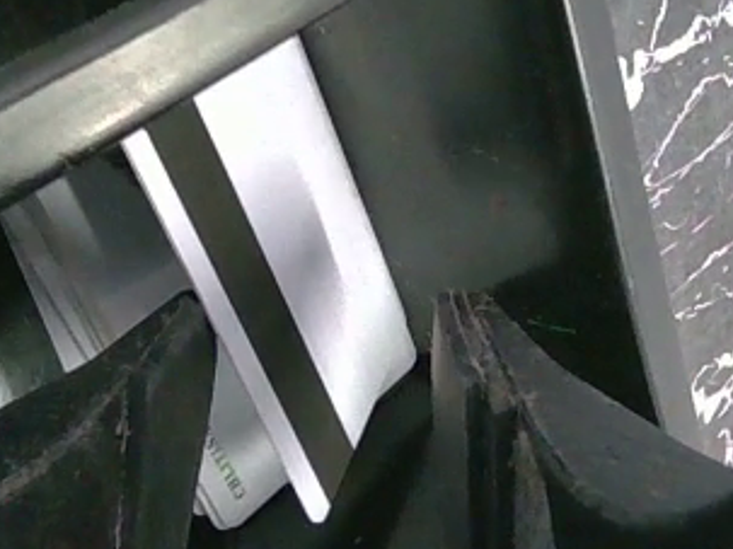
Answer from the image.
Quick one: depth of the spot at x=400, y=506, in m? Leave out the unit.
0.180
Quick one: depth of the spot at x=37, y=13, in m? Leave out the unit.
0.155
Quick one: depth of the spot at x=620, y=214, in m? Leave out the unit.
0.140
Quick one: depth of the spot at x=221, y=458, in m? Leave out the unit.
0.180
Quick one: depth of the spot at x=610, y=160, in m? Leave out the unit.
0.136
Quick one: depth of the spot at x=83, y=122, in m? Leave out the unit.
0.083
